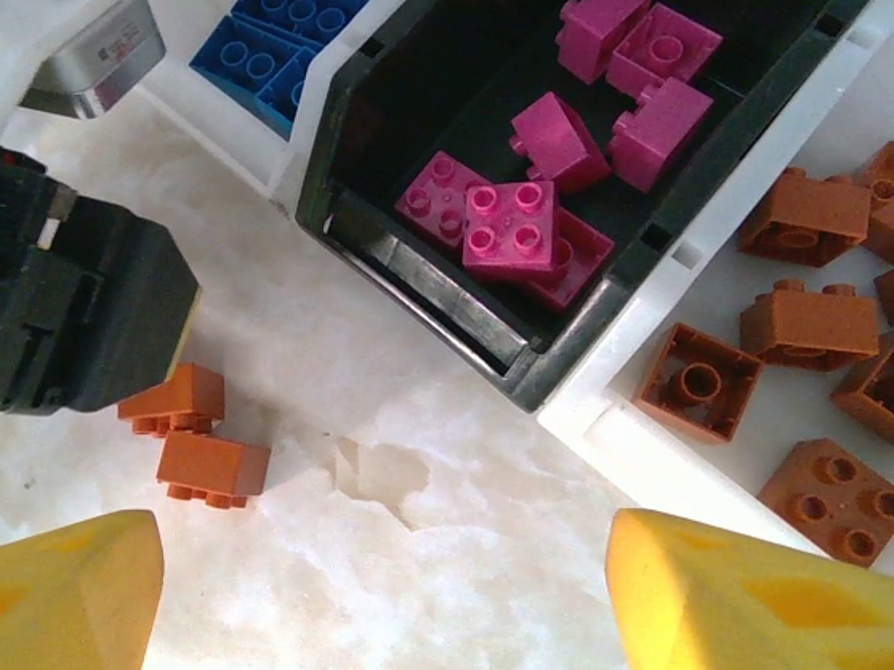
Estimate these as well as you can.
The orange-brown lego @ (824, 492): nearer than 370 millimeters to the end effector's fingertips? Yes
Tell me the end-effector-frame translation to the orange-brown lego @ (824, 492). Right by 146 millimeters; down by 74 millimeters; forward by 89 millimeters
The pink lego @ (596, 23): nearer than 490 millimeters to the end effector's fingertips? Yes
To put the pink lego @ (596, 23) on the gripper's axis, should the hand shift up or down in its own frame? Up
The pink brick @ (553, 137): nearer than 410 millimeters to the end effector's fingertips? Yes
